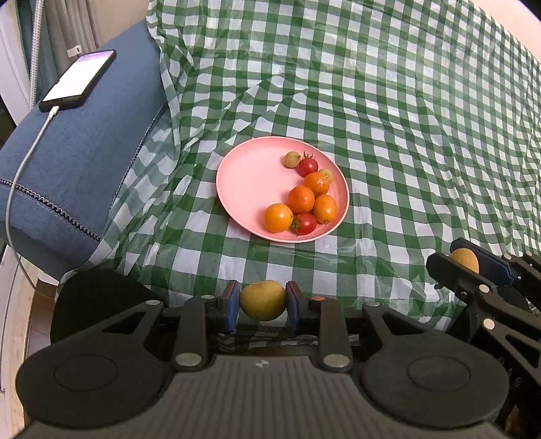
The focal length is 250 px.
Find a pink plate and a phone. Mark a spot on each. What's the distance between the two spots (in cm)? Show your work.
Pink plate: at (243, 182), depth ≈ 37.5 cm
Phone: at (78, 80), depth ≈ 23.6 cm
Gap in the image plane ≈ 26.9 cm
Depth gap = 37.5 - 23.6 = 13.9 cm
Total distance = √(gap in the image plane² + depth gap²) = √(26.9² + 13.9²) = 30.3 cm
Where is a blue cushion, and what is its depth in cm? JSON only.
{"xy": [78, 162], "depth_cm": 22.1}
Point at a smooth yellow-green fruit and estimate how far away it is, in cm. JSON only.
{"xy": [263, 300], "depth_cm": 12.6}
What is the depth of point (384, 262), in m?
0.328
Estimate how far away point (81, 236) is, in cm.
22.3
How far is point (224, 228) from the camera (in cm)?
33.9
